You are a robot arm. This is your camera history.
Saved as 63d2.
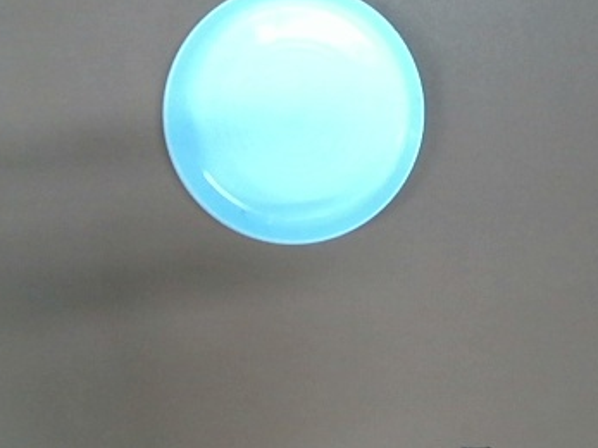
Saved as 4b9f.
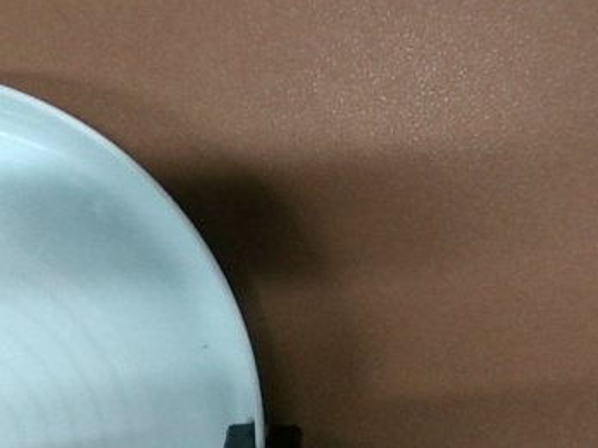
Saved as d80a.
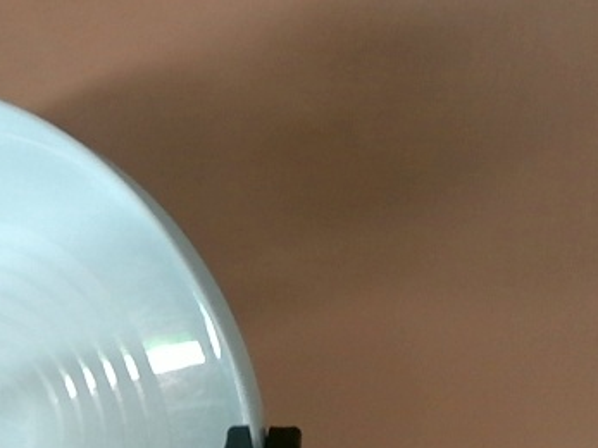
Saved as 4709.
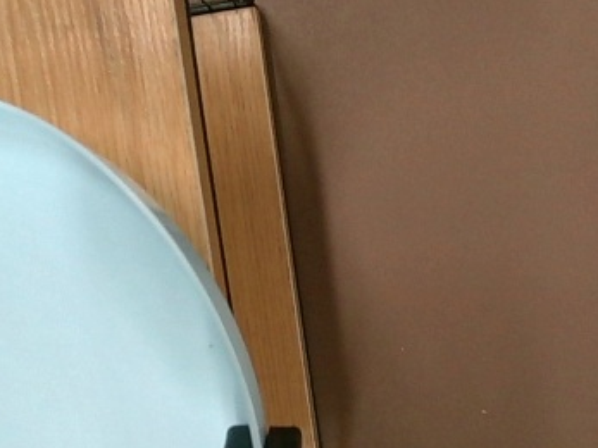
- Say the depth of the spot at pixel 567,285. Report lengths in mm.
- Maybe 349 millimetres.
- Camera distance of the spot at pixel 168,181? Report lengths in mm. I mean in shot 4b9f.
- 162 millimetres or so.
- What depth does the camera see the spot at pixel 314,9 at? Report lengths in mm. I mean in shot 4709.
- Approximately 347 millimetres.
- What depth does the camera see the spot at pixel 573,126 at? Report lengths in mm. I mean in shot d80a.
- Looks like 326 millimetres.
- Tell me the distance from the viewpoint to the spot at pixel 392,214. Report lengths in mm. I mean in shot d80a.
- 355 millimetres.
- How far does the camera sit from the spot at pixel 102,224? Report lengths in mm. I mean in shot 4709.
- Depth: 156 millimetres.
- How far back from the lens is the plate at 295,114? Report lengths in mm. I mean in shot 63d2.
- It's roughly 488 millimetres from the lens.
